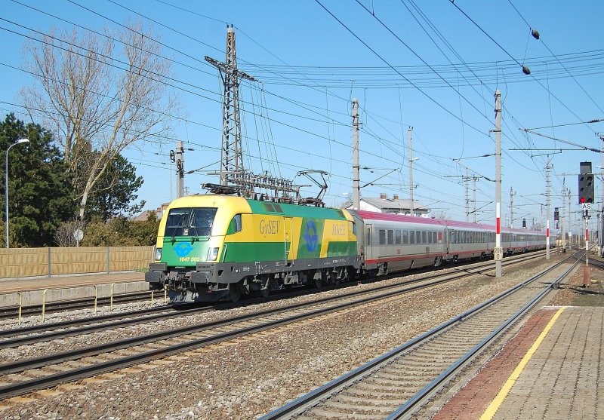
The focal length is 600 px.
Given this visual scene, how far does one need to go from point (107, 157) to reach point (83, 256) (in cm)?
1231

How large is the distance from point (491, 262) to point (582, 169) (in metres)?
28.0

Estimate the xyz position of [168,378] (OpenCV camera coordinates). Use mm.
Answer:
(-2104, 2670, 9422)

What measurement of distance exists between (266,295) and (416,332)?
7.25 m

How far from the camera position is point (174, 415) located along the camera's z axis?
7.56m

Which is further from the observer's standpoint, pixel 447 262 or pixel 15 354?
pixel 447 262

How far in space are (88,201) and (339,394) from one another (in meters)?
47.0

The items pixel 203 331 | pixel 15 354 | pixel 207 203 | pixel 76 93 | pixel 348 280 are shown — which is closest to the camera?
pixel 15 354

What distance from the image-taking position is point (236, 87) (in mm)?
29562

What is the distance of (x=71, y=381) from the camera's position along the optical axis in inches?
362

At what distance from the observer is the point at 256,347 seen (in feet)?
39.3

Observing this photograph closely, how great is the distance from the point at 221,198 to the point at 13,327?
21.2ft

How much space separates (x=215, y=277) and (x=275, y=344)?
460cm

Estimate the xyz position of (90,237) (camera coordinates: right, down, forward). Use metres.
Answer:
(-14.03, 1.86, 39.69)

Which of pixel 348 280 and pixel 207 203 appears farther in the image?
pixel 348 280

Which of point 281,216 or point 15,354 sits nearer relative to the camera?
point 15,354

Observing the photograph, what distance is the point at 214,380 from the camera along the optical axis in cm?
934

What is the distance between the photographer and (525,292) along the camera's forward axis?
76.1 ft

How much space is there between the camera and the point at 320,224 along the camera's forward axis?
23.3 meters

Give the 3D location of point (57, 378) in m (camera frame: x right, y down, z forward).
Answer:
(-3.70, 2.55, 9.05)

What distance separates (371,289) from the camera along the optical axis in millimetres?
23875

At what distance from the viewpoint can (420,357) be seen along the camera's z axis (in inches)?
448

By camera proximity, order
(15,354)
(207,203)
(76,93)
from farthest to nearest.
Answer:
(76,93), (207,203), (15,354)
